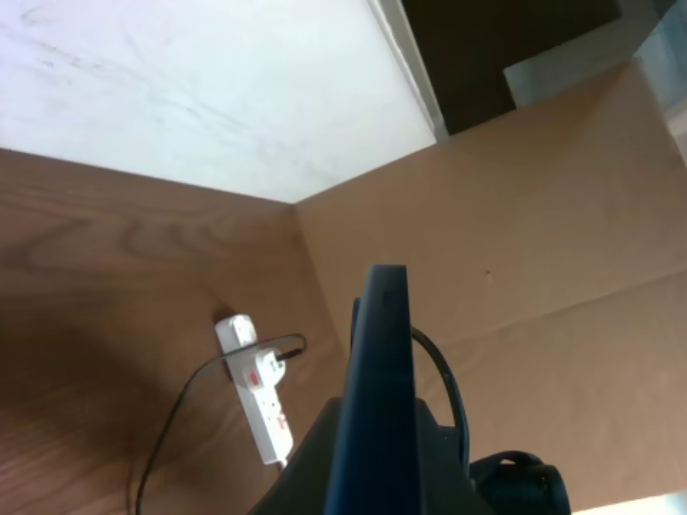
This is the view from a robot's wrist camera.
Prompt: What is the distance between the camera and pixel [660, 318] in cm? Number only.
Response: 83.1

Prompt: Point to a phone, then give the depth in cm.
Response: Not in the image.

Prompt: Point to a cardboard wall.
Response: [548, 228]

